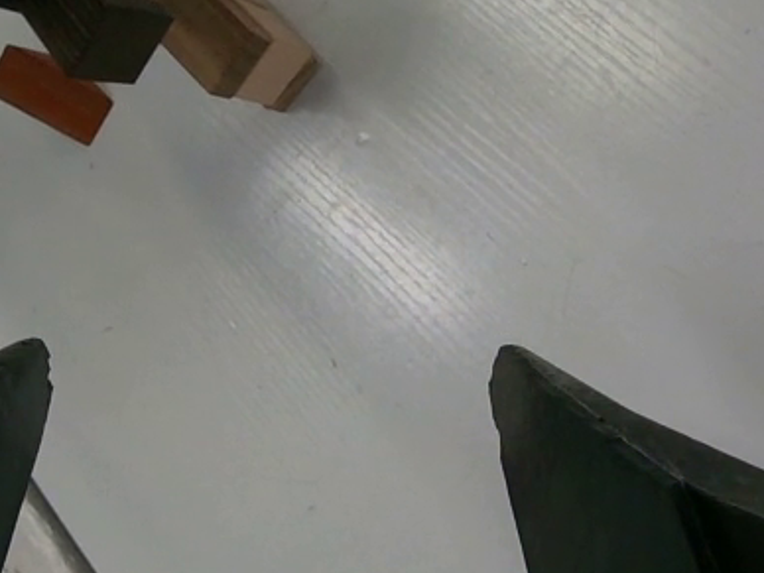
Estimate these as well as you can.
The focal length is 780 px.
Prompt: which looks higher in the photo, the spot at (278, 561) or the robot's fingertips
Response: the robot's fingertips

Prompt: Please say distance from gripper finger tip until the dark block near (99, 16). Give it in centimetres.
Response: 14.1 centimetres

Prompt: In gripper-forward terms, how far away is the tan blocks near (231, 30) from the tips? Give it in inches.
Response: 6.9 inches

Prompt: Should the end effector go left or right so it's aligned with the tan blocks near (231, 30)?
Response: left

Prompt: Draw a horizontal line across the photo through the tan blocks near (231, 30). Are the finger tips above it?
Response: no

